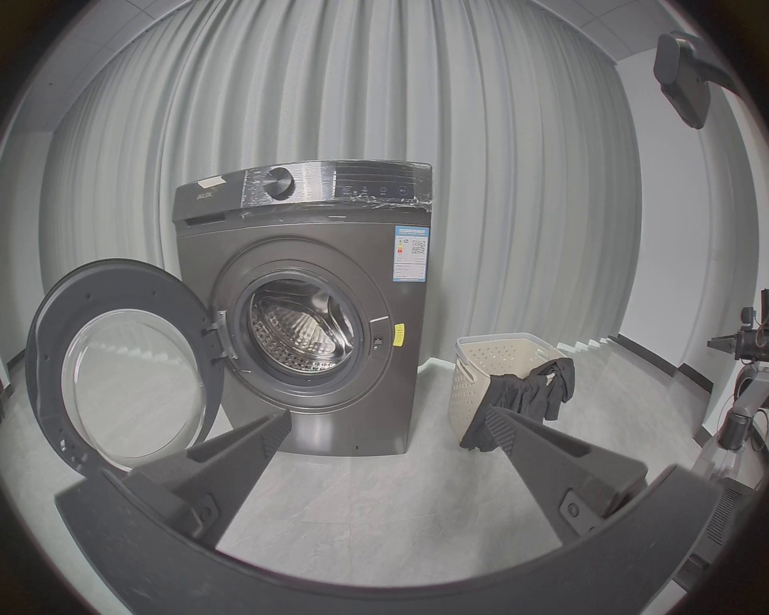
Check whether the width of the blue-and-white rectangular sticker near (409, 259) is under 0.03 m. No
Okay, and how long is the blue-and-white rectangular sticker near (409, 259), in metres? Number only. 0.11
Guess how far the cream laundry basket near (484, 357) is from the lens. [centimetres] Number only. 78
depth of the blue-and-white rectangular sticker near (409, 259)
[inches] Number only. 16
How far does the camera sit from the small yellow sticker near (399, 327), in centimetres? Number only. 45
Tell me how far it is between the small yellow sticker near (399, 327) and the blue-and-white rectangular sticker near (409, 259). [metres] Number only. 0.15
